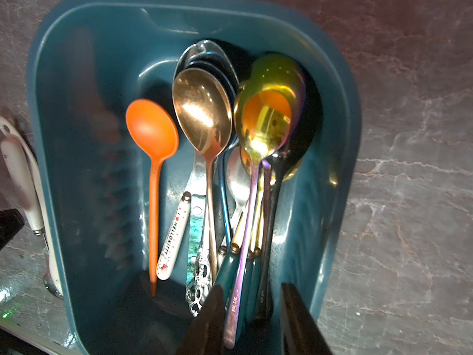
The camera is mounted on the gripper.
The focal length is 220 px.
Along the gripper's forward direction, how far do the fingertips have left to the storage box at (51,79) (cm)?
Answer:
Around 6 cm.
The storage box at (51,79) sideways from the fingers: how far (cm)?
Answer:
11 cm left.
